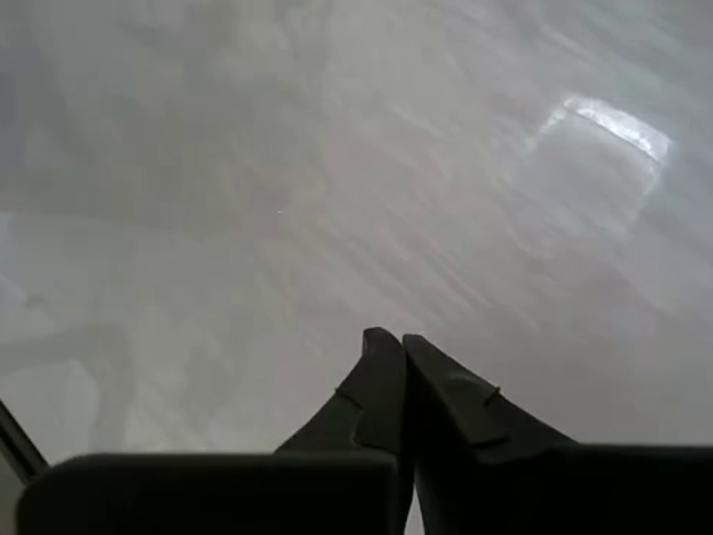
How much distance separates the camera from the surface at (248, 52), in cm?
20.3 centimeters.

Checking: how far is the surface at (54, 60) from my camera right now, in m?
Approximately 0.253 meters.

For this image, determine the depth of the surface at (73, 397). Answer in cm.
The surface at (73, 397) sits about 24.3 centimeters away.

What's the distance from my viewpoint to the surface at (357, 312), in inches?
It's about 7.2 inches away.

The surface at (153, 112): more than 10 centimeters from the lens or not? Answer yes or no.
yes

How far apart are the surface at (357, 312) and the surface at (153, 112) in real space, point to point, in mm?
About 138 millimeters, straight-line.

